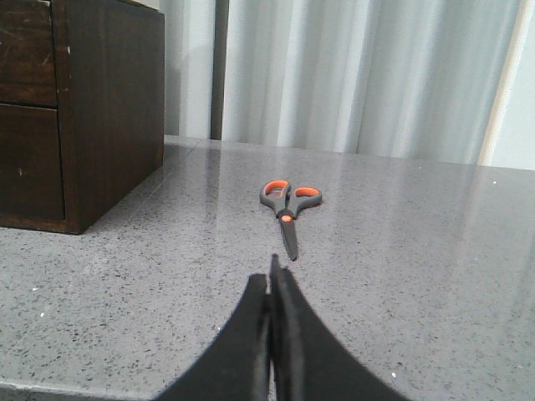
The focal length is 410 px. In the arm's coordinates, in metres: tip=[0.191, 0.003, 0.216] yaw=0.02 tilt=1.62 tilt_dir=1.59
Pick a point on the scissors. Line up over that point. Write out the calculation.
Scissors: at (286, 208)
Going straight down, the gripper lands: below the picture
Error right in the picture ≈ 0.025 m
Error up in the picture ≈ 0.348 m
Picture right, in the arm's axes = (cos(yaw), sin(yaw)) = (cos(0.02), sin(0.02)) = (1.000, 0.020)
Picture up, in the arm's axes = (-sin(yaw), cos(yaw)) = (-0.020, 1.000)
Move = error right × picture right + error up × picture up = 0.025 × (1.000, 0.020) + 0.348 × (-0.020, 1.000) = (0.018, 0.348) m
Target = tip + move = (0.191, 0.003) + (0.018, 0.348) = (0.209, 0.351) m
Distance to move = √(0.018² + 0.348²) = 0.348 m
Lined up before the move (within 0.02 m)? 0.348 ≥ 0.02, so no
